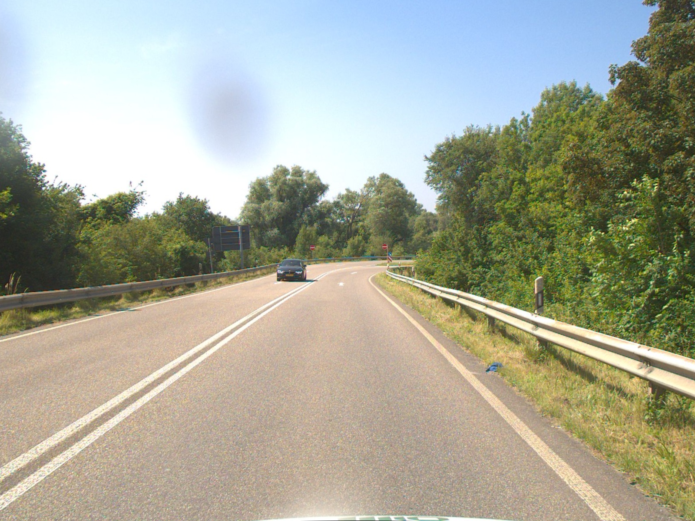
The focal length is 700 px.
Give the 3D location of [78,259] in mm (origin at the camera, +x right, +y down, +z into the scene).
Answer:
(-11211, -39, 29356)

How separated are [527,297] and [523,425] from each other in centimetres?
1607

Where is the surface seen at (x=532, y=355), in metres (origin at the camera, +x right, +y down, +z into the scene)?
(2.79, 1.37, 10.56)

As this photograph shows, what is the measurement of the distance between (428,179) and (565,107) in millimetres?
15334

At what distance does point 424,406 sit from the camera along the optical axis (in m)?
7.39

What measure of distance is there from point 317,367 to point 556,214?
2645 cm

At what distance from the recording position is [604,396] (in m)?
7.15

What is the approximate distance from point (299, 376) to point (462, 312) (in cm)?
1021

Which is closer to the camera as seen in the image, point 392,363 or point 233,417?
point 233,417

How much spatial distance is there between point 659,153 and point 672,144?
37.1 inches

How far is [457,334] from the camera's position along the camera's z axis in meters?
13.4

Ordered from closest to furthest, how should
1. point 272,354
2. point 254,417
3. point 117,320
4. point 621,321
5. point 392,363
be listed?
1. point 254,417
2. point 392,363
3. point 272,354
4. point 621,321
5. point 117,320

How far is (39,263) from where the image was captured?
28.4 meters

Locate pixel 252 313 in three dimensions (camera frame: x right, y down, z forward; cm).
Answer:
(-258, 136, 1908)

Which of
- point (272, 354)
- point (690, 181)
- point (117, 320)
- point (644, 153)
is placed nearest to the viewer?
point (272, 354)

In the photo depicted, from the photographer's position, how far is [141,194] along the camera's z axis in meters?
48.7

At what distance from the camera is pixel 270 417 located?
6748 millimetres

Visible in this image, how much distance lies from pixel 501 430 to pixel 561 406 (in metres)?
0.98

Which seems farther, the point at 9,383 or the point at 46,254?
the point at 46,254

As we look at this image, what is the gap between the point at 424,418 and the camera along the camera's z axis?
6.76 meters

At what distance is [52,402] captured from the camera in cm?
743

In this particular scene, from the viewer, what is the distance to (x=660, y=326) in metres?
14.1

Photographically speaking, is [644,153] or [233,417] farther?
[644,153]
